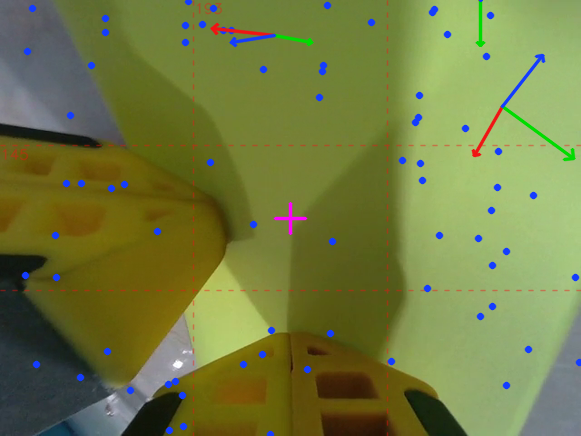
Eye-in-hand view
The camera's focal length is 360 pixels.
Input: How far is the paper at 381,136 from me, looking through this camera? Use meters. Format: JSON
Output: {"result_m": 0.054}
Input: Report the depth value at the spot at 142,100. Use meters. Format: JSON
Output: {"result_m": 0.085}
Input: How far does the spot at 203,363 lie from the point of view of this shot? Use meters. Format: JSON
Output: {"result_m": 0.132}
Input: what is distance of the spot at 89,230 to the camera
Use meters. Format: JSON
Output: {"result_m": 0.072}
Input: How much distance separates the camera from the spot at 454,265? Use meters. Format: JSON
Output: {"result_m": 0.056}
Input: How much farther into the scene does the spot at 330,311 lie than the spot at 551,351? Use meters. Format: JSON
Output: {"result_m": 0.025}
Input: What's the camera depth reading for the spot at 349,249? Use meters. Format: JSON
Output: {"result_m": 0.067}
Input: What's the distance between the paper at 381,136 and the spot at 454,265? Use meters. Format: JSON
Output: {"result_m": 0.023}
